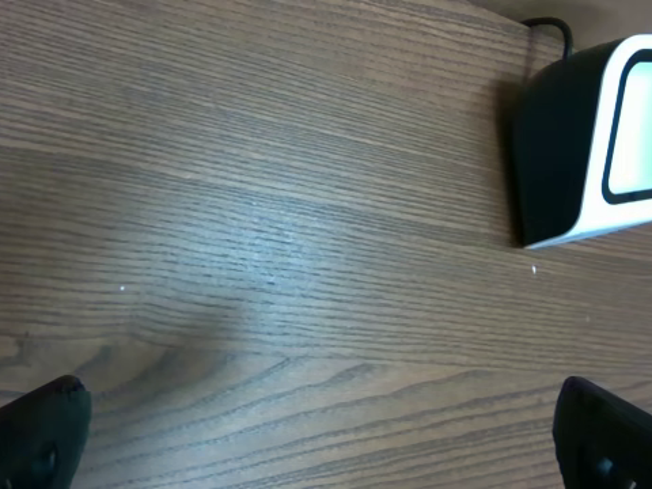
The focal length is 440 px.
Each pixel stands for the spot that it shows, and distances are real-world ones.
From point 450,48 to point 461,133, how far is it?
6.0 centimetres

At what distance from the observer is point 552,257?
32.9cm

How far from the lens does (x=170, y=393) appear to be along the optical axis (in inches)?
8.74

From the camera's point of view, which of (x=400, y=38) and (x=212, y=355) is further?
(x=400, y=38)

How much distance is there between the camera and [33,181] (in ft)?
0.67

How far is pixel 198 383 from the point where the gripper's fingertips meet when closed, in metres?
0.15

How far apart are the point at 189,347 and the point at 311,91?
0.529 ft

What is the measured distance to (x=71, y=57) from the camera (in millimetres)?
214

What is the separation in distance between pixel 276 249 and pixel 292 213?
0.02 meters

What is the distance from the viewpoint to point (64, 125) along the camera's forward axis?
211mm

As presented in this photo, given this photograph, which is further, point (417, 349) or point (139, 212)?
point (417, 349)

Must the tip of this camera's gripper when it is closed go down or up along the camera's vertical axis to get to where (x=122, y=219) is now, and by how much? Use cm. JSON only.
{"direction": "up", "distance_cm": 4.7}

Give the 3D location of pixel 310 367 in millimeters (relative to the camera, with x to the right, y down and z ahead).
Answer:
(-9, 70, 252)

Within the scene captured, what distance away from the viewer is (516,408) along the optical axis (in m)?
0.31

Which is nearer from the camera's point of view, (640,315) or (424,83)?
(424,83)

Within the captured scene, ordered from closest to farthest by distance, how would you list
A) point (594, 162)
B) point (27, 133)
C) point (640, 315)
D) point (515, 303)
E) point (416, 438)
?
point (27, 133) → point (594, 162) → point (416, 438) → point (515, 303) → point (640, 315)

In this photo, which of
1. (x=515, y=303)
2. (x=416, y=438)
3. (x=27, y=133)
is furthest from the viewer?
(x=515, y=303)

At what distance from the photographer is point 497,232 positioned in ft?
1.02

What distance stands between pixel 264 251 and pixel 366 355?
0.288ft

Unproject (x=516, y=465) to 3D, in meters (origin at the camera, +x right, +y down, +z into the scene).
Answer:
(0.131, 0.152, 0.304)

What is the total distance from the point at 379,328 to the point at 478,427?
10.2 centimetres

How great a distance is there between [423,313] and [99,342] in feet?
0.61

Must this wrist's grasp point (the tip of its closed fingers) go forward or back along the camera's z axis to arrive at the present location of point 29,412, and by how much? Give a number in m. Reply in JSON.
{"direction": "back", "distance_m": 0.020}

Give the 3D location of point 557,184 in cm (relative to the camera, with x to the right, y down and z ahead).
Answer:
(14.1, -3.7, 27.2)

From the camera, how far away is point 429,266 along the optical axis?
0.29 metres

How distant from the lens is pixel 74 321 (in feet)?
0.68

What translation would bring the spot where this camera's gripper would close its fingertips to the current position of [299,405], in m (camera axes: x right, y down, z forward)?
(-0.012, 0.057, 0.153)
